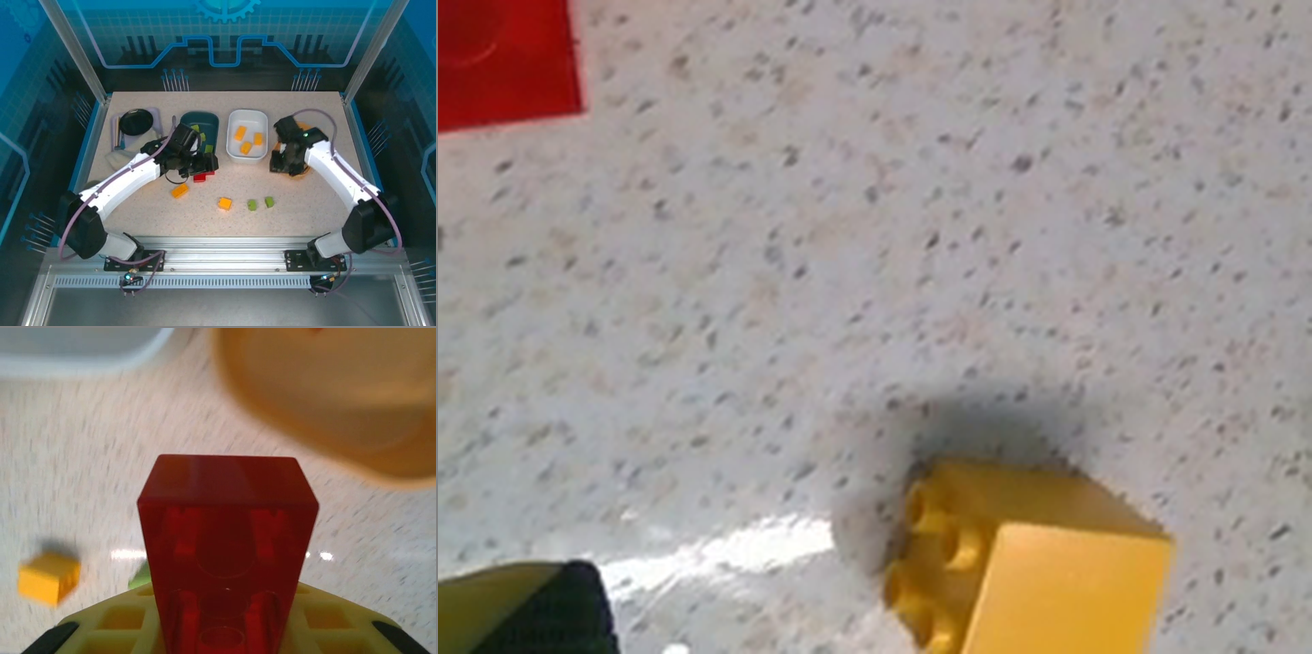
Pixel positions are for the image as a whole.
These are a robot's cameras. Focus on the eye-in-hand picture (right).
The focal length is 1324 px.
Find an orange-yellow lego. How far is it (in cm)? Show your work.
Position in the image: (1032, 574)
Endpoints: (886, 567), (1159, 595)
Size in pixels = √((1159 − 886)² + (595 − 567)²) = 274 px
True size ≈ 5.1 cm
Depth = focal length × true size ÷ size in pixels = 1324 × 5.1 ÷ 274 = 24.6 cm
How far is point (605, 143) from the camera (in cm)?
22.0
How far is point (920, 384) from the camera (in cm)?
25.3
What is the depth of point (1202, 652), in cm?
29.4
